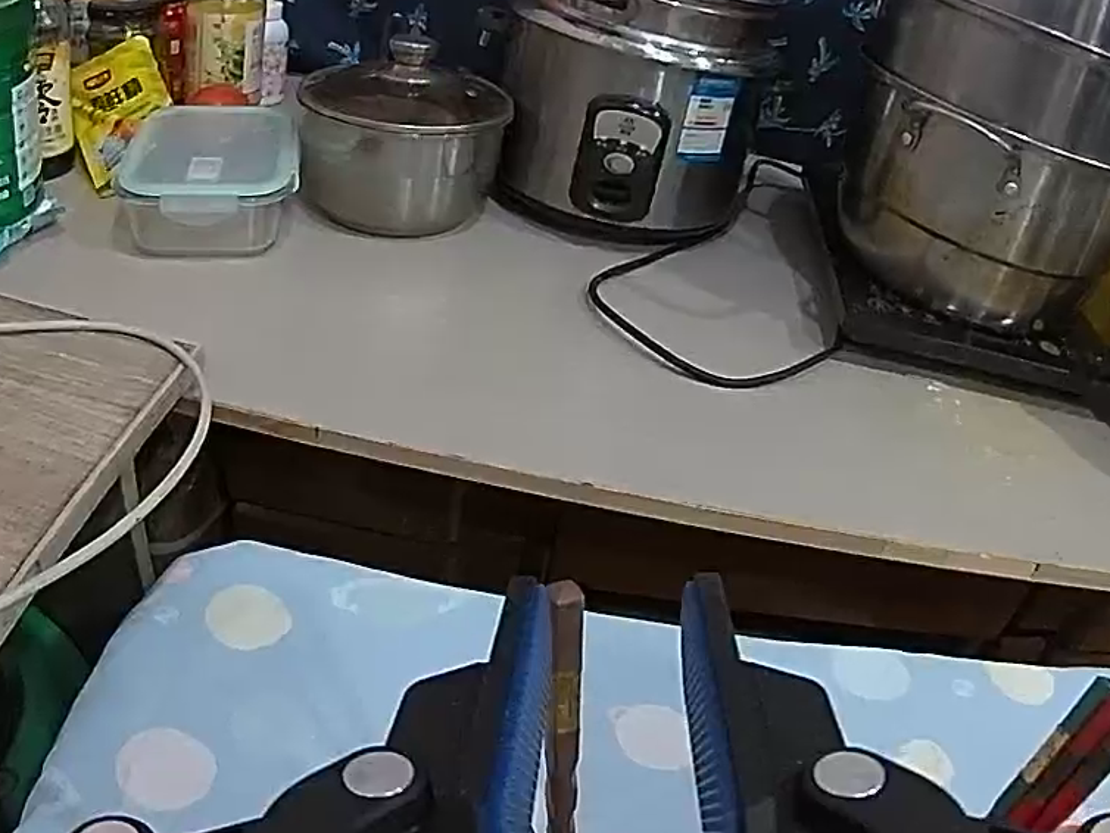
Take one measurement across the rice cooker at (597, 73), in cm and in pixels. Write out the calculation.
Actual size ≈ 22.5 cm
Opposite edges: (507, 55), (756, 106)
Apparent size = √((756 - 507)² + (106 - 55)²) = 254 px
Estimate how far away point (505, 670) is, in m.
0.100
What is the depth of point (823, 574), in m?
0.635
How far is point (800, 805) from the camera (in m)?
0.076
